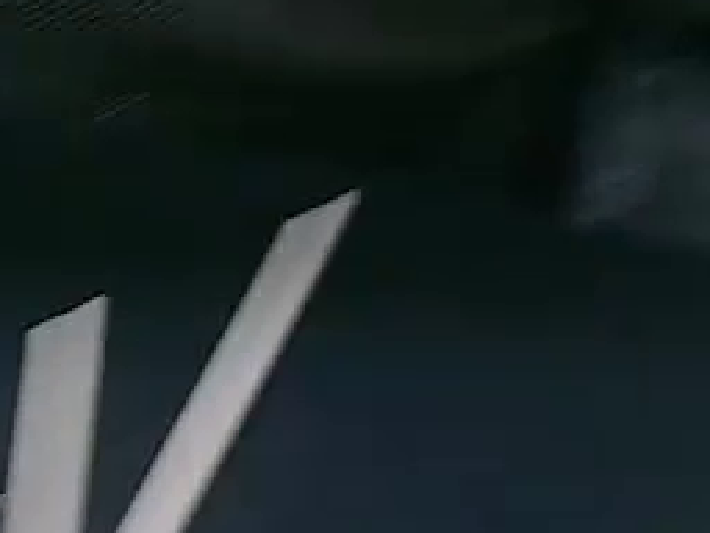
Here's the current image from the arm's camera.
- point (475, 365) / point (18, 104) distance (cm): 19.9
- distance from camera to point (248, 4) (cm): 49.4
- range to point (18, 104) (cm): 47.8
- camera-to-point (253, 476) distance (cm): 37.2
